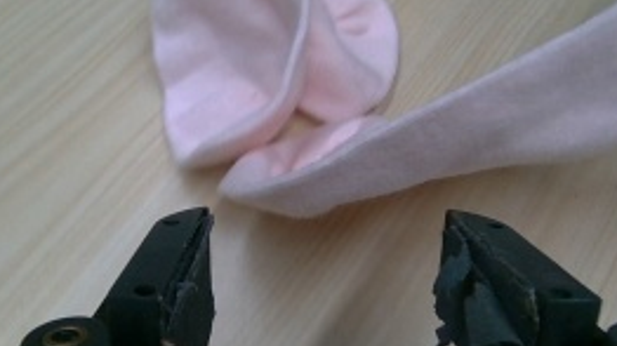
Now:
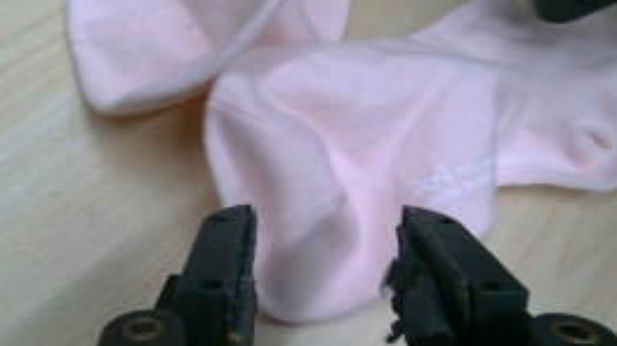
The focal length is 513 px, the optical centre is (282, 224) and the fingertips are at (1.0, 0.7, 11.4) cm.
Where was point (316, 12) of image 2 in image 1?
[365, 51]
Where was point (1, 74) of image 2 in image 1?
[125, 171]
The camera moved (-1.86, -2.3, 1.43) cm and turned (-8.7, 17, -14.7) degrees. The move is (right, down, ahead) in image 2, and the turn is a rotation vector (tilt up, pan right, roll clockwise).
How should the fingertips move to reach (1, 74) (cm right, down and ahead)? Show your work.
In image 1: (125, 171)
Lens distortion: small
Without the rotation = (125, 171) rotated by (8.7, -17, 14.7) degrees = (-38, 8)
Shift in y = 8 - 74 = -66 px
Pixels from centre = 8 - 224 = -216 px
Depth = (focal length · move down - pixels from centre · move ahead) / shift = (513 · (-2.3) - (-216) · 1.43) / (-66) = (-1179.9 - (-308.88)) / (-66) = -871.02 / (-66) = 13.2 cm
Right of the camera = (x - centre x) · depth / focal length = (1 - 282) · 13.2 / 513 = -7.2 cm
Down from the camera = (y - centre y) · depth / focal length = (74 - 224) · 13.2 / 513 = -3.9 cm
Offset = (right, down, depth) - fingertips = (-7.2, -3.9, 13.2) - (1.0, 0.7, 11.4) = (-8.2, -4.6, 1.8) cm
Would the fingertips close on that exact spot? no
